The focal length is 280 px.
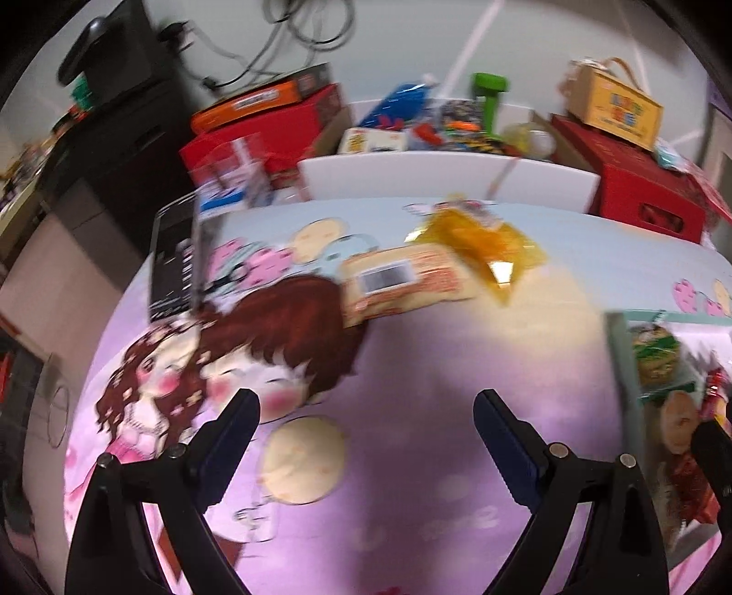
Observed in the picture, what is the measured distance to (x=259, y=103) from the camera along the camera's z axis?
0.361 meters

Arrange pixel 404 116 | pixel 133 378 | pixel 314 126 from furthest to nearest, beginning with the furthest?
1. pixel 404 116
2. pixel 314 126
3. pixel 133 378

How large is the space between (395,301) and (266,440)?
0.449ft

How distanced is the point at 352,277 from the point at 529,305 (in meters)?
0.147

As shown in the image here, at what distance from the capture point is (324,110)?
1.313 ft

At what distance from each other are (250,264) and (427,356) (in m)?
0.208

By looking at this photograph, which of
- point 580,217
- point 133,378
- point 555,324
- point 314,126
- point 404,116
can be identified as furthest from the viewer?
point 404,116

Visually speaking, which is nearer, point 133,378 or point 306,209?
point 133,378

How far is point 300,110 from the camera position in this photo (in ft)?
1.195

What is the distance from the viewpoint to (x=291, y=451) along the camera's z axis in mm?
171

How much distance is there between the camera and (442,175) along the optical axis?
309mm

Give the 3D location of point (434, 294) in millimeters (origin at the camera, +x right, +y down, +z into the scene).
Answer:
(52, -16, 206)

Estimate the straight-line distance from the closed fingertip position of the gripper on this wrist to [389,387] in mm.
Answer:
64

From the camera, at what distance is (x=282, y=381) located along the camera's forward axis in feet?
0.661

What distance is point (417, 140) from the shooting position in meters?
0.416

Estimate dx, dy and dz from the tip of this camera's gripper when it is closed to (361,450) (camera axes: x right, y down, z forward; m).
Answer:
(-0.002, 0.053, 0.037)

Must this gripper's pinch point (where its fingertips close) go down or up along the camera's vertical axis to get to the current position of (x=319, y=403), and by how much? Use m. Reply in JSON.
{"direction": "down", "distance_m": 0.028}

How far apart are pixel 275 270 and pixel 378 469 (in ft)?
0.681

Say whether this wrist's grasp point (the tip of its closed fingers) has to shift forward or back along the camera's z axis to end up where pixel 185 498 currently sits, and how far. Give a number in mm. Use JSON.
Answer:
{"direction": "back", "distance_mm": 83}

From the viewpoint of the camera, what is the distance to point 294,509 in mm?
149

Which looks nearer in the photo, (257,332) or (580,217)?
(257,332)

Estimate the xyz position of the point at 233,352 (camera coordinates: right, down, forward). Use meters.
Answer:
(-0.114, 0.032, 0.223)

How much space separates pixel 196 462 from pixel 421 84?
58.9cm

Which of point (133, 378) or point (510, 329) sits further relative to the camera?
point (133, 378)

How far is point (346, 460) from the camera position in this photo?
0.164 meters

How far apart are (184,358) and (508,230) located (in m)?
0.308

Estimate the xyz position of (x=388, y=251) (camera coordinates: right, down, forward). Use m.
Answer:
(0.018, -0.048, 0.210)
